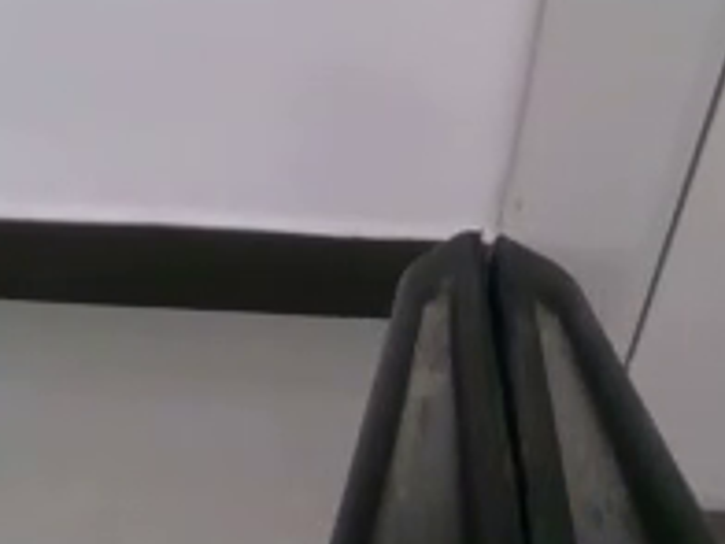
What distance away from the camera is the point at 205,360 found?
0.868m

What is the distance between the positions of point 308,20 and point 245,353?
0.822ft

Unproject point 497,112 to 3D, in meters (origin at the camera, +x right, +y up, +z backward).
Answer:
(0.089, 0.105, -0.808)

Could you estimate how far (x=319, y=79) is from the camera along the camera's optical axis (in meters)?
0.791

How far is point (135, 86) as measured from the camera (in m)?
0.788

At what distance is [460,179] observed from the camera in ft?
2.769

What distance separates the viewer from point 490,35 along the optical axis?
773mm

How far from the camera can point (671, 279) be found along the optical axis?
1.740 ft

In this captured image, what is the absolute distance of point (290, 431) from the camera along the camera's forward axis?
32.88 inches

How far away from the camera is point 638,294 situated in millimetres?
544

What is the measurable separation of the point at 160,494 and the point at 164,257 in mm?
175

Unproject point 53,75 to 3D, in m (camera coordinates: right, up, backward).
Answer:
(-0.199, 0.125, -0.781)

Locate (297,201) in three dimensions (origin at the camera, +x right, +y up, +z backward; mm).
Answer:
(-47, 48, -850)

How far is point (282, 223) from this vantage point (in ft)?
2.828
